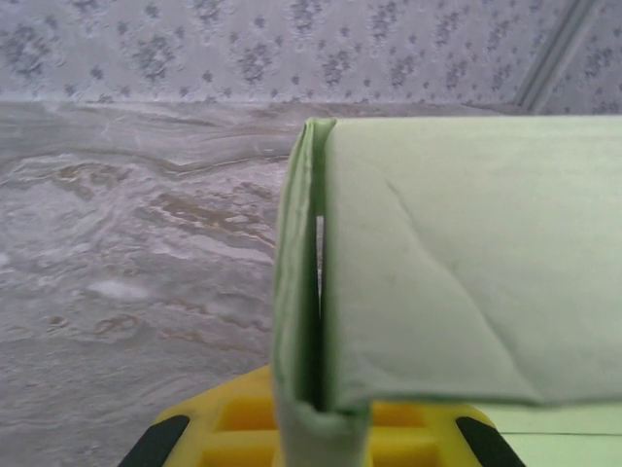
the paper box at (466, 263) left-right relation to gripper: Right
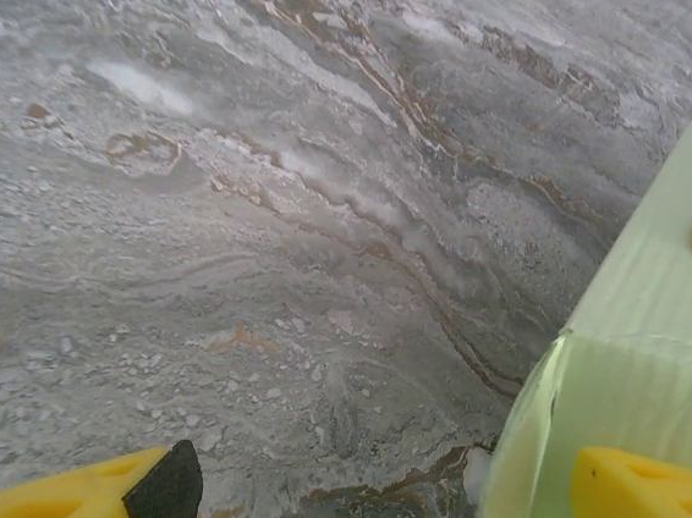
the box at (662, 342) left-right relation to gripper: Right
